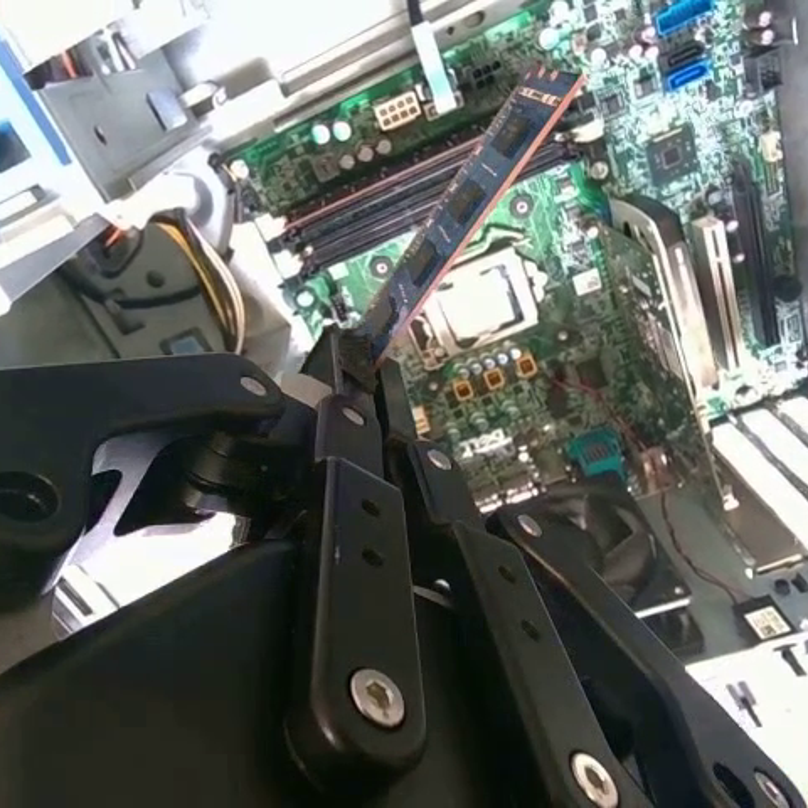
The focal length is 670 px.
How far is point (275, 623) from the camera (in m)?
0.07
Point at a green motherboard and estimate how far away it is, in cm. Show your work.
Pixel: (549, 377)
Edge pixels: (466, 42), (679, 475)
Span in the image = sqrt((679 - 466)^2 + (475 - 42)^2) = 483 px
Physical span: about 25.0 cm
Distance = focal length * physical span / span in the image = 670 * 25.0 / 483 = 34.7 cm
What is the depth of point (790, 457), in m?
0.34
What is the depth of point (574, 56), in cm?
29.4
